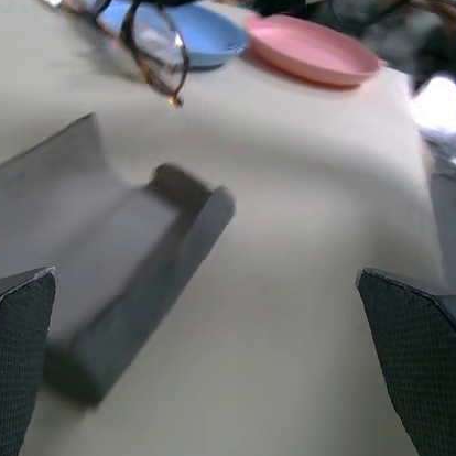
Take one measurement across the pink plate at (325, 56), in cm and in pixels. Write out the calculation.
Physical size ≈ 18.8 cm
Edge pixels: (245, 27), (374, 74)
Size in the image = √((374 − 245)² + (74 − 27)²) = 137 px
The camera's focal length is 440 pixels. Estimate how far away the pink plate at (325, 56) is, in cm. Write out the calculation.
Distance = focal length × physical size / size in the image = 440 × 18.8 / 137 = 60.4 cm
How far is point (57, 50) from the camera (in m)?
0.440
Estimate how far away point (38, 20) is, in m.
0.489
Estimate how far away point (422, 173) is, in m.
0.421
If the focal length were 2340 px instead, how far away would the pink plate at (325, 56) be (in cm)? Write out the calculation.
Distance = focal length × physical size / size in the image = 2340 × 18.8 / 137 = 321.1 cm
